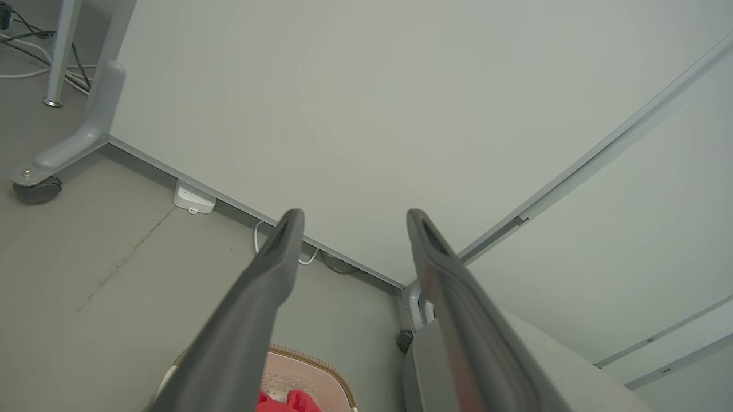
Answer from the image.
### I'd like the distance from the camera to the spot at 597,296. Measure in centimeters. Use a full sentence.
The z-distance from the camera to the spot at 597,296 is 102.2 cm.

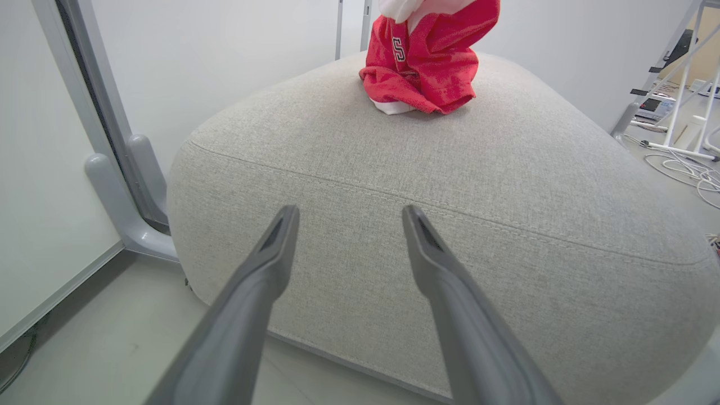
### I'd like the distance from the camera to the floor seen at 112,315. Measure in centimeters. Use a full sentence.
The z-distance from the camera to the floor seen at 112,315 is 44.9 cm.

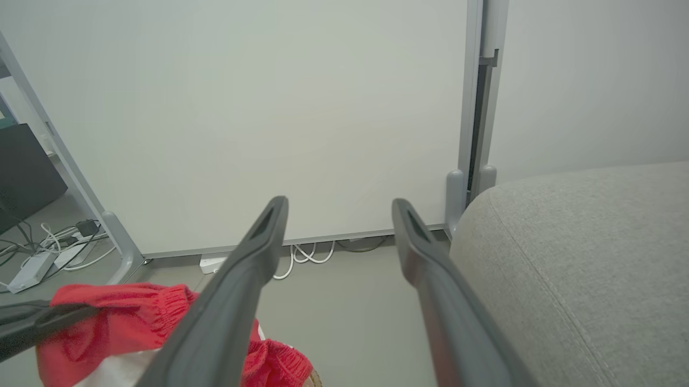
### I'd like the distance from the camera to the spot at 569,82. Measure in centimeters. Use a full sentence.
The z-distance from the camera to the spot at 569,82 is 53.2 cm.

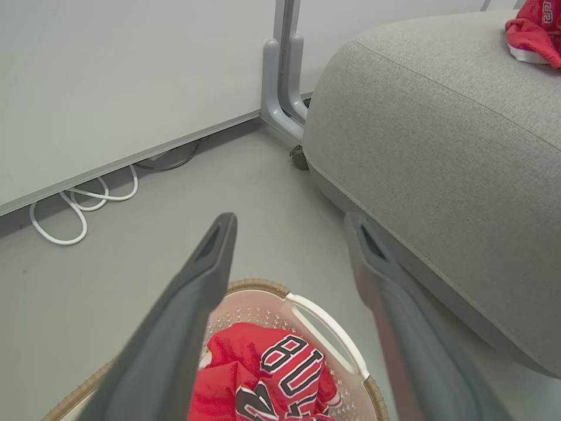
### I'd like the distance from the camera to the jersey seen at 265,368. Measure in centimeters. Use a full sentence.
The z-distance from the camera to the jersey seen at 265,368 is 28.8 cm.

